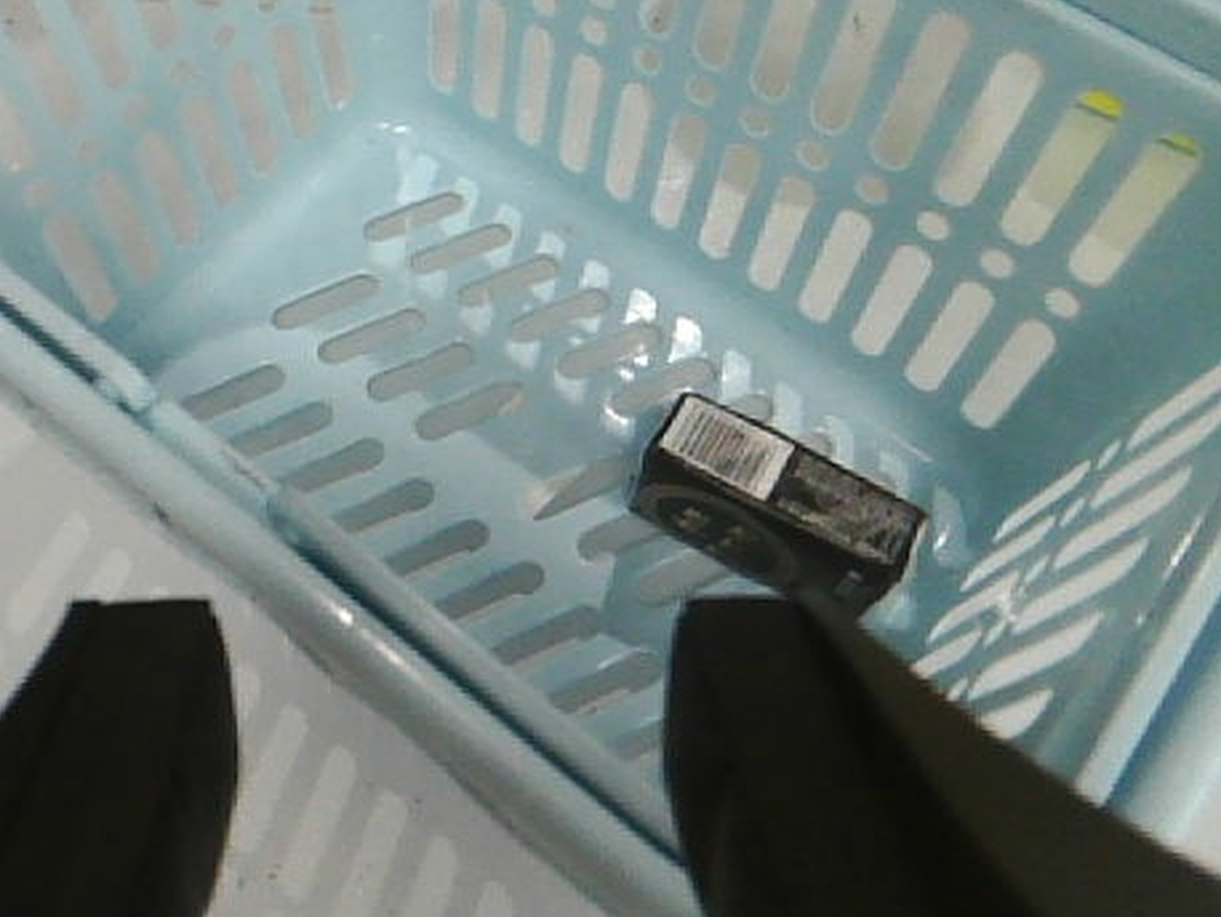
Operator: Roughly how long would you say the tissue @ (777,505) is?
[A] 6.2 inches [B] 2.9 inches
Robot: [B]
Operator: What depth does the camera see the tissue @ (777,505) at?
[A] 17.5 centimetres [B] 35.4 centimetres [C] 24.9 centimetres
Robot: [B]
